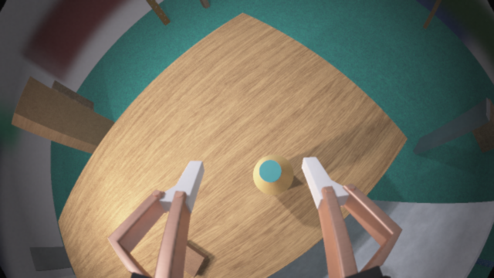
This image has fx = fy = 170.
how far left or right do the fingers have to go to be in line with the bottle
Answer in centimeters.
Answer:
2.9 cm to the right
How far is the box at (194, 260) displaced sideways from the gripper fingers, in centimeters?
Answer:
15.1 cm to the left
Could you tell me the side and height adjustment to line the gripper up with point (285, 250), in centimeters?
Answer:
9.0 cm to the right / 34.5 cm down
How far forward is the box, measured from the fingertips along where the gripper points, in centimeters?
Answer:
7.4 cm
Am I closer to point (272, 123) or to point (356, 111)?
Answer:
point (272, 123)
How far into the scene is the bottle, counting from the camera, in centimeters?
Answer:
22.2 cm
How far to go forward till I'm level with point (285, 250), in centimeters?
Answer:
8.9 cm
